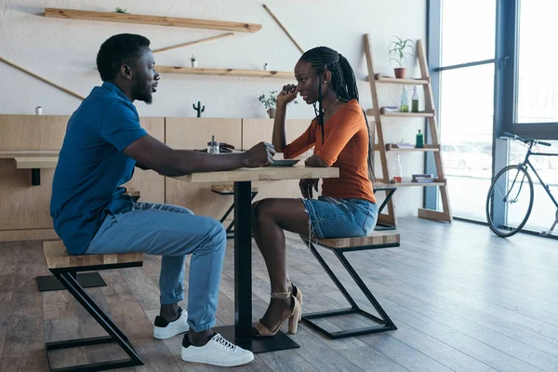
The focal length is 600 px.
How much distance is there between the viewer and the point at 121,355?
222 cm

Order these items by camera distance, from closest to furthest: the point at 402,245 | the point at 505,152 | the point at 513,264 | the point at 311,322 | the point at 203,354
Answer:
the point at 203,354 < the point at 311,322 < the point at 513,264 < the point at 402,245 < the point at 505,152

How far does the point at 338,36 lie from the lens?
577 centimetres

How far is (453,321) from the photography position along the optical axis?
2635 mm

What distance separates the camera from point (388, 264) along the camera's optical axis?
3809mm

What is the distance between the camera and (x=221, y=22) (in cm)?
514

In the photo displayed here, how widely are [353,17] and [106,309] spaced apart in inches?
159

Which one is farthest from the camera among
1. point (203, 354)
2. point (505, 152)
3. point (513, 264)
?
point (505, 152)

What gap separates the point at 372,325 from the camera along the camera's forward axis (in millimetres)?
2590

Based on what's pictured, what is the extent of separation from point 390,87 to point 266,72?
1.41 meters

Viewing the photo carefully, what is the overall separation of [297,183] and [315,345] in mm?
3198

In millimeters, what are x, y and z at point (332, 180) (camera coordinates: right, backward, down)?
(222, -2484, -21)

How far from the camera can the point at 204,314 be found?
2066mm

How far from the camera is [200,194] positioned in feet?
16.7

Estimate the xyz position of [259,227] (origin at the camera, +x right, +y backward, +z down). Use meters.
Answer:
(-0.07, -2.30, 0.16)

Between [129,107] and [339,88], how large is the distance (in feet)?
3.06

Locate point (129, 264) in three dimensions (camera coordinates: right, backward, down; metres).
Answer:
(-0.51, -2.04, 0.27)

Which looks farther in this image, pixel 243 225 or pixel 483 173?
pixel 483 173

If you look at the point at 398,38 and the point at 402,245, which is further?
the point at 398,38

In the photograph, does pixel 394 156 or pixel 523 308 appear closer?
pixel 523 308

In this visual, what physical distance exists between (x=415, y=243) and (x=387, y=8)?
261 centimetres

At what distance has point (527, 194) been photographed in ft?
16.8

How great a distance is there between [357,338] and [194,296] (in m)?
0.74
